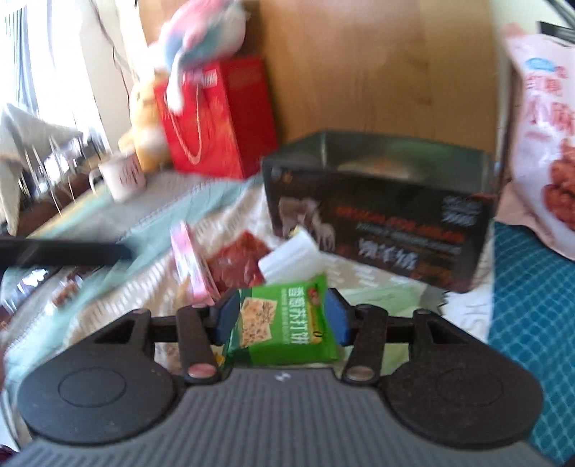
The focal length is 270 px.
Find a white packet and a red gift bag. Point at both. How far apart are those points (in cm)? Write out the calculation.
White packet: at (290, 256), depth ≈ 19.7 cm
Red gift bag: at (215, 115), depth ≈ 38.1 cm
Offset in the image plane ≈ 22.7 cm
Depth offset = 38.1 − 19.7 = 18.4 cm
Straight-line distance = √(offset in the image plane² + depth offset²) = √(22.7² + 18.4²) = 29.2 cm
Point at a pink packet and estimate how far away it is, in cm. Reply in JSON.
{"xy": [191, 258], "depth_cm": 22.5}
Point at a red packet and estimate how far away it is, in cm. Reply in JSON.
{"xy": [238, 260], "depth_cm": 24.5}
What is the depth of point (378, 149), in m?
0.281
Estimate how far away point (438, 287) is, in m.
0.182
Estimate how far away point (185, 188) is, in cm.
42.8
